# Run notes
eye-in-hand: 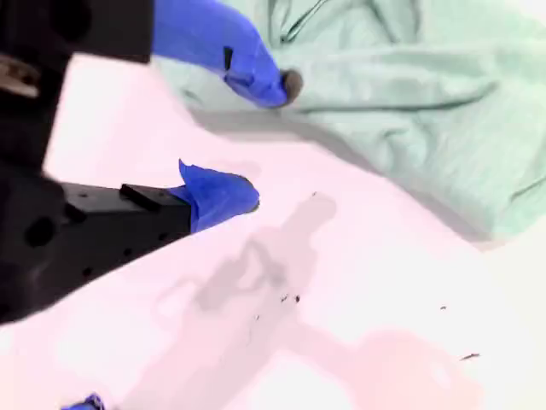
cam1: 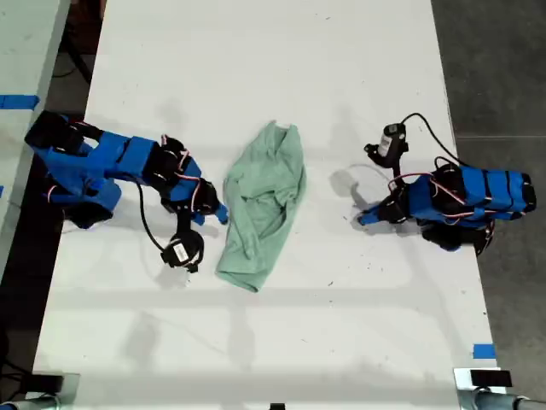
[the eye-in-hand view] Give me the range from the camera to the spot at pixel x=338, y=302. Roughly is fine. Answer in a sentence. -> That's 150 mm.
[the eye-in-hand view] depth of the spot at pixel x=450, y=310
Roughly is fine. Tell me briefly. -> Roughly 130 mm.
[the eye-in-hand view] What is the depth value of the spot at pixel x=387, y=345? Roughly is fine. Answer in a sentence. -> The camera is 138 mm from the spot at pixel x=387, y=345.
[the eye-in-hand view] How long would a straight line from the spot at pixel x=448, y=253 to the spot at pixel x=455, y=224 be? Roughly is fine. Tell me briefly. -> Somewhere around 12 mm.
